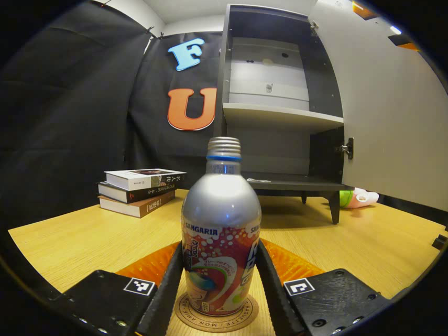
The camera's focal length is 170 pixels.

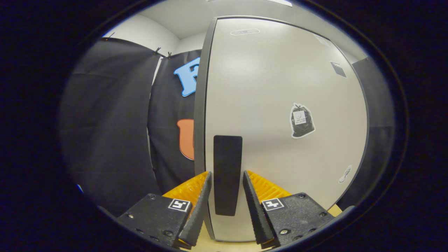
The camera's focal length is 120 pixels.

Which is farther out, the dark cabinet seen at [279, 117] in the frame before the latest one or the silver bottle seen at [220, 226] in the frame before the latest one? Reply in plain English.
The farther one is the dark cabinet.
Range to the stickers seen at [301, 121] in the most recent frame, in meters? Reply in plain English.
Estimated at 0.118 metres.
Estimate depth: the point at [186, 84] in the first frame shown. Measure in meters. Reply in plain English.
Maybe 0.809 metres.
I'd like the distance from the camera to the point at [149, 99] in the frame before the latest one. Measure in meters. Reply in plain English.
I'd estimate 0.794 metres.
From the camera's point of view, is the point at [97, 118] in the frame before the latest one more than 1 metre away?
No.
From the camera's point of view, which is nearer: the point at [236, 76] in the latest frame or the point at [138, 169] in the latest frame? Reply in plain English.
Looks like the point at [236, 76] in the latest frame.
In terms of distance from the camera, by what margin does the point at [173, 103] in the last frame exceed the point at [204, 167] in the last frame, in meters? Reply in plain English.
0.567 metres more distance.
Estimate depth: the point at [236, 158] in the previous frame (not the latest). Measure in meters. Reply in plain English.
About 0.112 metres.
